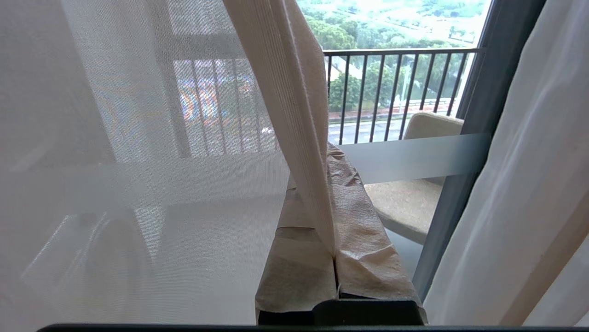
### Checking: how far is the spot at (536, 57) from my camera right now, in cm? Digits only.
43.6

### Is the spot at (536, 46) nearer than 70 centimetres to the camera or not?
Yes.

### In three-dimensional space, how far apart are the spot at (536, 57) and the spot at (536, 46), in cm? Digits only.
1.7

